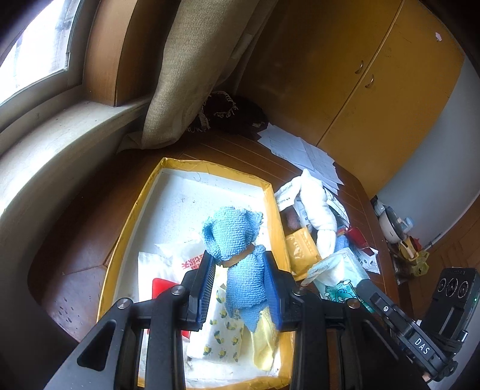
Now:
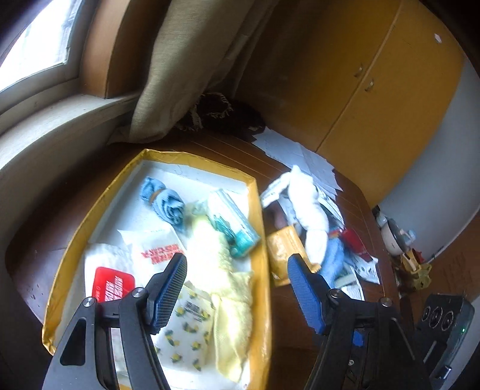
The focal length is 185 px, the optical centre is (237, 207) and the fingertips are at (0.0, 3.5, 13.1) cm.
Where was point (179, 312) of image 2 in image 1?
[223, 314]
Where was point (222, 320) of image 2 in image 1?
[255, 317]
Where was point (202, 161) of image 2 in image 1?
[220, 169]
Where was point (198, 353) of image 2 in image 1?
[236, 347]
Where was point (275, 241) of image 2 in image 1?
[291, 241]
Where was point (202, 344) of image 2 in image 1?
[239, 338]
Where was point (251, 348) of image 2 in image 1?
[280, 339]
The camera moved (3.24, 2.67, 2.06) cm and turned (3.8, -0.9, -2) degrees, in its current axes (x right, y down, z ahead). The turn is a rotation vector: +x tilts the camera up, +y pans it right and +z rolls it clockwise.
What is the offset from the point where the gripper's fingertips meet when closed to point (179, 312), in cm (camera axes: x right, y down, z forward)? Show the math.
Same point in image 1: (223, 314)
Lens distortion: too large to triangulate
Estimated depth ≈ 12.5 cm
Right of the camera ≈ -4.6 cm
Down from the camera ≈ 8.4 cm
Offset = (right, down, depth) − fingertips = (-4.6, 8.4, 12.5) − (0.0, 3.5, 13.1) = (-4.6, 4.9, -0.6) cm
If I closed now, would that point be between the fingertips? no
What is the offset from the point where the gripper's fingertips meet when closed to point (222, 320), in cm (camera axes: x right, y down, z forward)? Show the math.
Same point in image 1: (255, 317)
Lens distortion: too large to triangulate
Estimated depth ≈ 13.5 cm
Right of the camera ≈ -1.2 cm
Down from the camera ≈ 9.7 cm
Offset = (right, down, depth) − fingertips = (-1.2, 9.7, 13.5) − (0.0, 3.5, 13.1) = (-1.2, 6.2, 0.4) cm
If I closed now, would that point be between the fingertips? no
